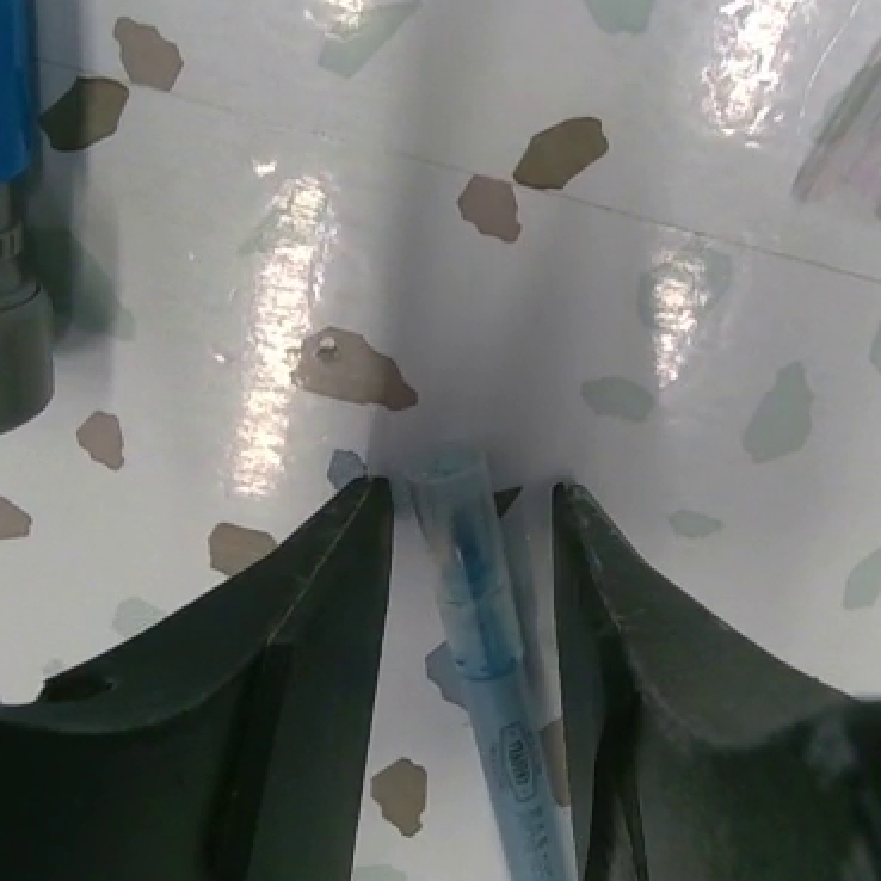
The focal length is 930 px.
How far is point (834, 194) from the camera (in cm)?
13.3
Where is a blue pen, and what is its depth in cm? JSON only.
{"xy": [450, 493], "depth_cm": 14.7}
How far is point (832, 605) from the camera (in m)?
0.159
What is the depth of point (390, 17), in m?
0.125
